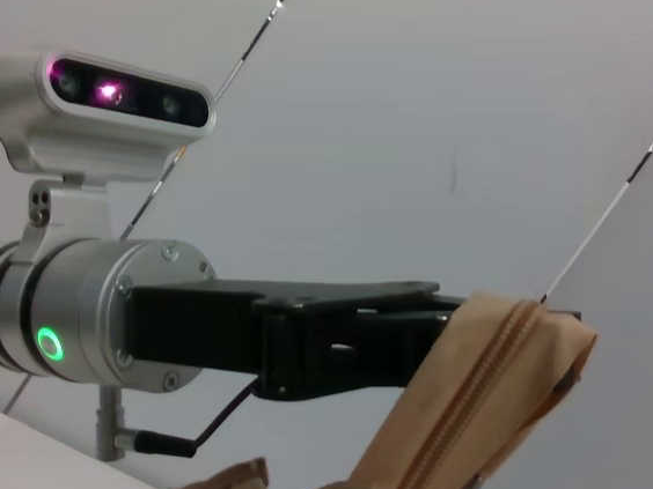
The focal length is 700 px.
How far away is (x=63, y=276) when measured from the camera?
26.8 cm

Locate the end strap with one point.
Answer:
(498, 372)

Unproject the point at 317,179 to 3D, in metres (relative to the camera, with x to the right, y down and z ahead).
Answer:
(-0.008, -0.063, 0.678)

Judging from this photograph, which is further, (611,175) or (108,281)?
(611,175)

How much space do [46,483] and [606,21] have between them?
0.67 metres

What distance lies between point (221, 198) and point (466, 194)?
0.806ft

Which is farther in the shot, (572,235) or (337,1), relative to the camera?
(572,235)

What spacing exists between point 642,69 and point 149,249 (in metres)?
0.62

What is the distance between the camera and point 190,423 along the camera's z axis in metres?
0.70

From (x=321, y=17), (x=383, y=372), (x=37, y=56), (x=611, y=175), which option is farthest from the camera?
(x=611, y=175)

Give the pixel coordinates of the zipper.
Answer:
(463, 417)

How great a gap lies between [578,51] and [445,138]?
0.16m

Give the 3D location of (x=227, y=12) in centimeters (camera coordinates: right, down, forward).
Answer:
(-8.8, -20.8, 63.4)

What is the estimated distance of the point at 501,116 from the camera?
70.4cm

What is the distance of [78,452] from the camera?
0.65 meters

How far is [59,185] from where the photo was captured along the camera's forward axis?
289 mm

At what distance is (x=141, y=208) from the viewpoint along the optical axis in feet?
2.14

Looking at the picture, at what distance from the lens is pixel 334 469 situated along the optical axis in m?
0.74

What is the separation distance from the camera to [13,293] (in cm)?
27.6
